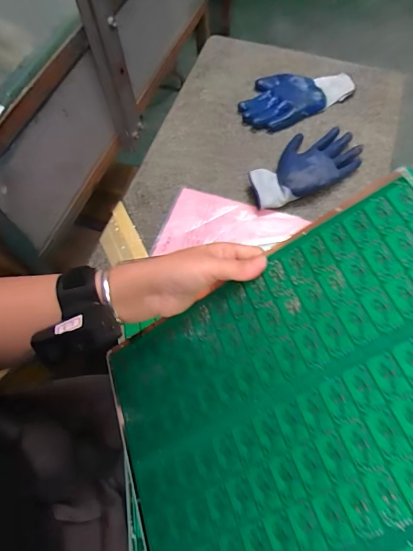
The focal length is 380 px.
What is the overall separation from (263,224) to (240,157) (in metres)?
0.145

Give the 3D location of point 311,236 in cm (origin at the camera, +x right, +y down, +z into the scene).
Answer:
(9.8, -3.6, 34.8)

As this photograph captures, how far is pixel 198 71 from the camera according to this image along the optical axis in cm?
75.8

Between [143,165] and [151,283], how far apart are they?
36.8 cm

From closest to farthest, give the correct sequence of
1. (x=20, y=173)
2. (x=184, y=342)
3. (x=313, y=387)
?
1. (x=313, y=387)
2. (x=184, y=342)
3. (x=20, y=173)

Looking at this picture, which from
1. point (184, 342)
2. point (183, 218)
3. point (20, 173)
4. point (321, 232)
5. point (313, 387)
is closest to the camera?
point (313, 387)

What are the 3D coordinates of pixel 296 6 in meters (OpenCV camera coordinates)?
(0.379, -1.115, 1.591)

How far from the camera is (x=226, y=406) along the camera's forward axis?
0.339 m

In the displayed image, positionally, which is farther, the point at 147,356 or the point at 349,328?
the point at 147,356

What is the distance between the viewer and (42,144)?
0.461 m

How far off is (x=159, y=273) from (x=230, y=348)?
9.6 centimetres

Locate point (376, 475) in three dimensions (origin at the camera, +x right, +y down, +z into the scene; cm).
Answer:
(12.2, 14.3, 26.1)

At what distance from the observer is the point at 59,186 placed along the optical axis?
19.93 inches

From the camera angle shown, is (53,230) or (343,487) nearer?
(343,487)

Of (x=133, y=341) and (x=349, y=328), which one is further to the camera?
(x=133, y=341)

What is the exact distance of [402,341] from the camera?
280mm

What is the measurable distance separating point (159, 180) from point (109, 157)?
0.091m

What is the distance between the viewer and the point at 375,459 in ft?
0.866

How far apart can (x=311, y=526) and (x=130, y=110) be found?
0.558 metres

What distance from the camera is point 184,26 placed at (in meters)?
0.691

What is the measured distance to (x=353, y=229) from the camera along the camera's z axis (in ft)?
1.080

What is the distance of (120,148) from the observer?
60.8 cm

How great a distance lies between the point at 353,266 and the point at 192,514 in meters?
0.252
